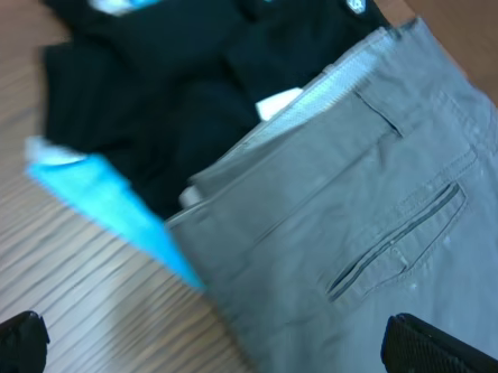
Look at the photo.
A puck slides from the black garment near (140, 102) horizontally toward the left border of the image. Will it go over the image's central vertical line? Answer in JSON.
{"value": "no"}
If only the right half of the picture were kept, would the part of the black garment near (140, 102) be cropped out? Answer in JSON.
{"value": "yes"}
Which side of the frame, right or left, holds the stitched back pocket near (397, 252)? Answer in JSON.
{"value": "right"}
